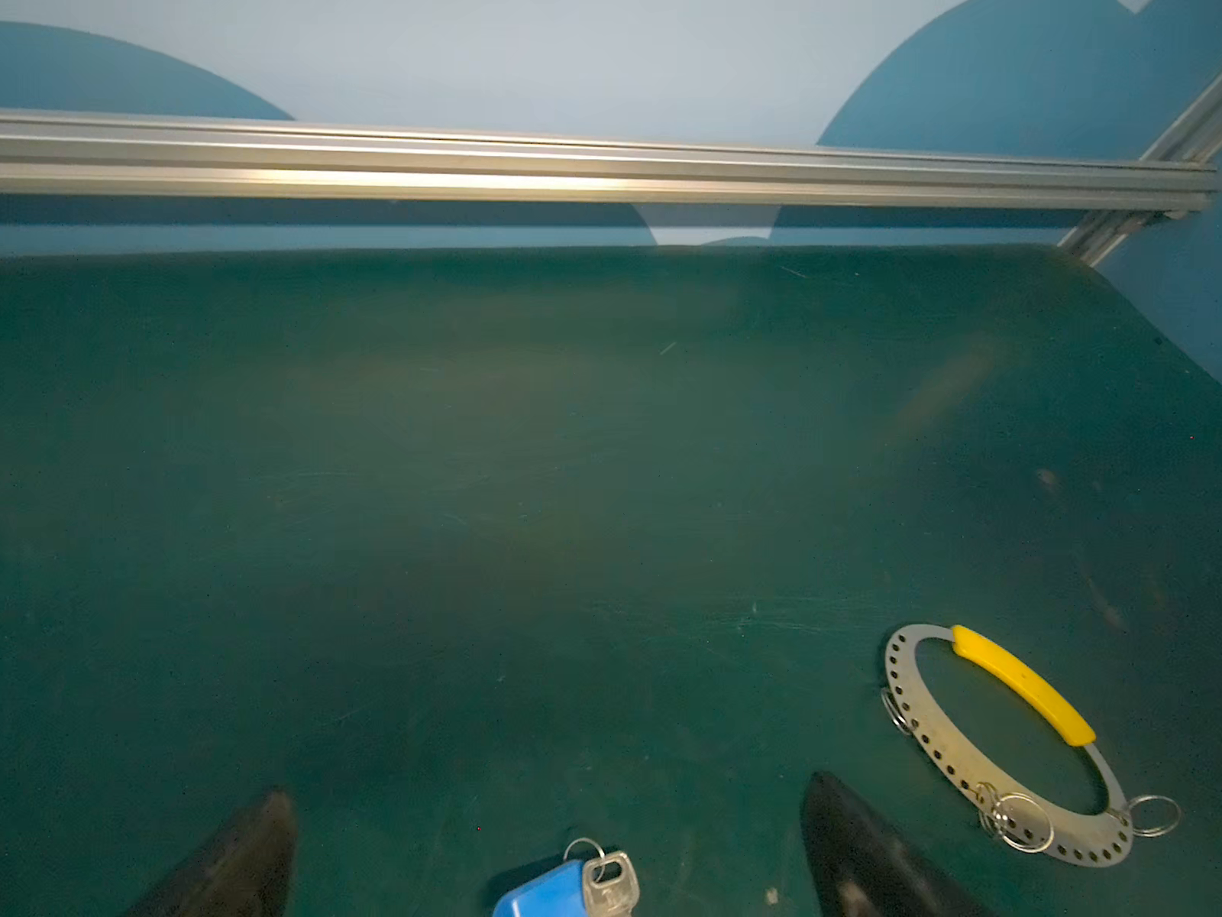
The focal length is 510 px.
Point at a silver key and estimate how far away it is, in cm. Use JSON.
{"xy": [608, 876], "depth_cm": 22.1}
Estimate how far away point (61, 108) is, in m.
0.310
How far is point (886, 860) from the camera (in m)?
0.071
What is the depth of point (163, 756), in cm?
22.1
